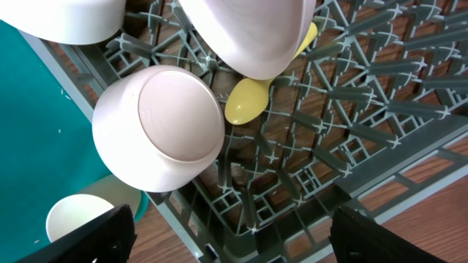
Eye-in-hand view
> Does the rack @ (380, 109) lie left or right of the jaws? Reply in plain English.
The rack @ (380, 109)? right.
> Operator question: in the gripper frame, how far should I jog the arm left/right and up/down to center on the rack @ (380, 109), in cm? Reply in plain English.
Move 18.8 centimeters right and 2.9 centimeters down.
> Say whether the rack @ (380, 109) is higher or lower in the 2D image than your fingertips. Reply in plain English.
The rack @ (380, 109) is higher in the 2D image.
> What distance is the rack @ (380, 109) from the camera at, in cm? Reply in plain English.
Somewhere near 29.9 centimeters.
